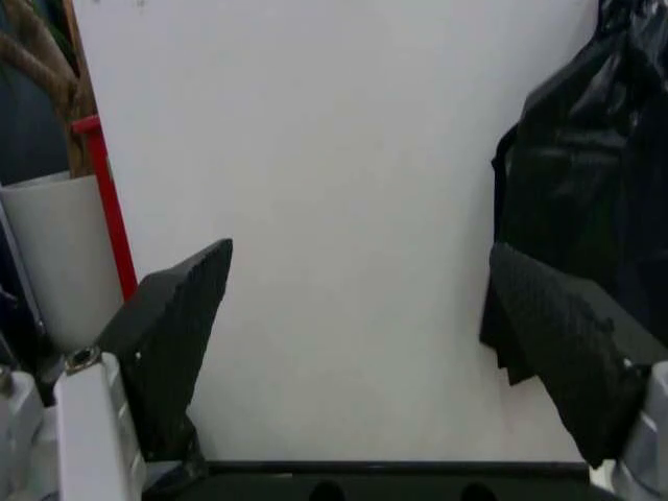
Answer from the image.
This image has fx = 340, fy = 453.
<question>Which is nearer in depth, the spot at pixel (301,383) or the spot at pixel (638,207)?</question>
<answer>It's the spot at pixel (638,207).</answer>
<question>Please estimate how far the spot at pixel (140,136) lies from the spot at pixel (418,193). Use inches.</question>
<answer>About 17.6 inches.</answer>
<question>How far does the spot at pixel (140,136) lie from the point of view of this shot (inches)?</question>
<answer>Depth: 21.4 inches.</answer>
<question>If I'm looking through this camera, how far away is the spot at pixel (590,137) (inches)?</question>
<answer>It's about 16.6 inches away.</answer>
<question>How long would a straight line from the spot at pixel (590,137) to the spot at pixel (301,383) be (inches)?</question>
<answer>Best guess: 20.1 inches.</answer>
<question>Calculate the distance from the spot at pixel (638,207) to the spot at pixel (305,219). Use inches.</question>
<answer>Just about 17.6 inches.</answer>
